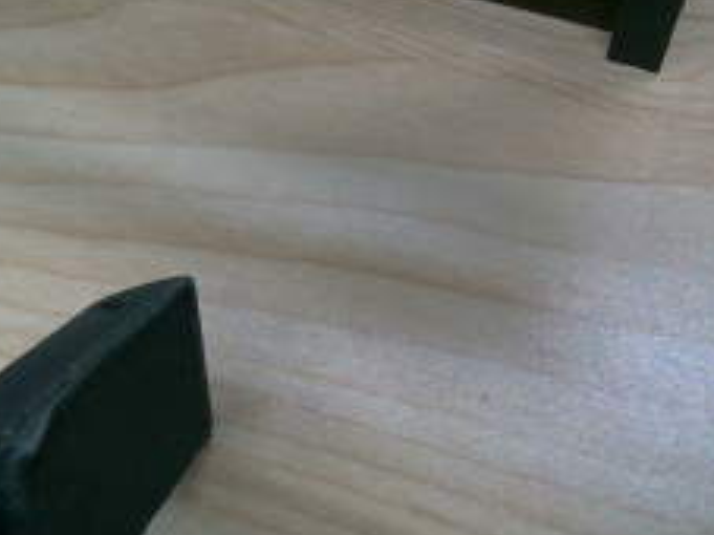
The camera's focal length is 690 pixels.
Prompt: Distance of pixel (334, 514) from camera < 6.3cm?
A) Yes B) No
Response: B

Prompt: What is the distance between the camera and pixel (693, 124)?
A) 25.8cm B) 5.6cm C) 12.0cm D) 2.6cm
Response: C

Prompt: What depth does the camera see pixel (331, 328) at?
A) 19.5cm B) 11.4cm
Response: B

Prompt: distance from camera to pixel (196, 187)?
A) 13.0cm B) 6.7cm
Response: A

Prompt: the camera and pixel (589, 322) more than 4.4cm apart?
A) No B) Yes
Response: B

